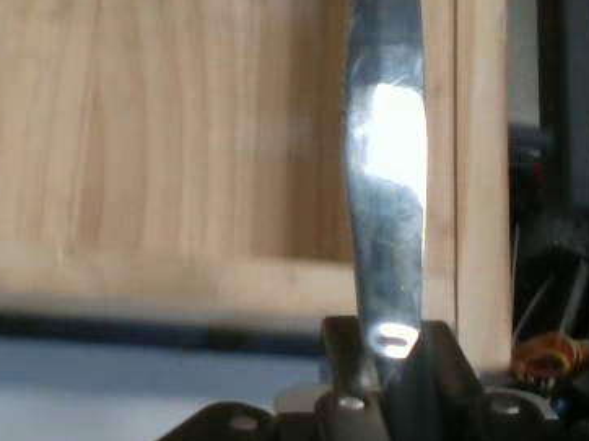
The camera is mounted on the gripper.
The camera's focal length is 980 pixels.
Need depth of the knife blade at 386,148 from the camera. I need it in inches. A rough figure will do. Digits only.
7

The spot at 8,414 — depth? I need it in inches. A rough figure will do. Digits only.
14

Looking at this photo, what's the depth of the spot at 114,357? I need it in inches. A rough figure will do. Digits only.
15

